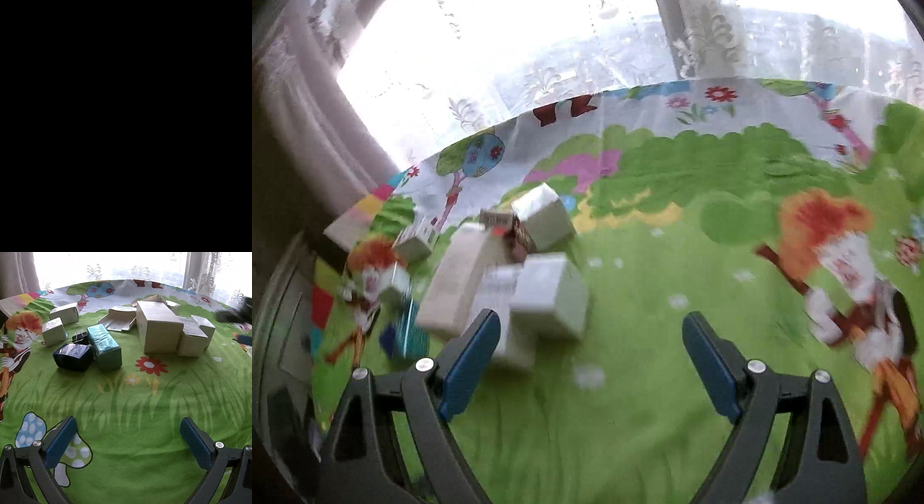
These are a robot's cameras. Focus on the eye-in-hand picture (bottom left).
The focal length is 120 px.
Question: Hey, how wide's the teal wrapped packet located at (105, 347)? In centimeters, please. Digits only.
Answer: 3

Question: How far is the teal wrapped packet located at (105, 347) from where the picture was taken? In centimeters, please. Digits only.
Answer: 14

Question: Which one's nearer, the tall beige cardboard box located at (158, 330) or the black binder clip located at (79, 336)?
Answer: tall beige cardboard box

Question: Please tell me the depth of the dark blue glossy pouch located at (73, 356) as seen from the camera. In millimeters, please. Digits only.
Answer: 137

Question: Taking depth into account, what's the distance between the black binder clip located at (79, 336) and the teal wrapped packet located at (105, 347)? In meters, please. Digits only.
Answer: 0.07

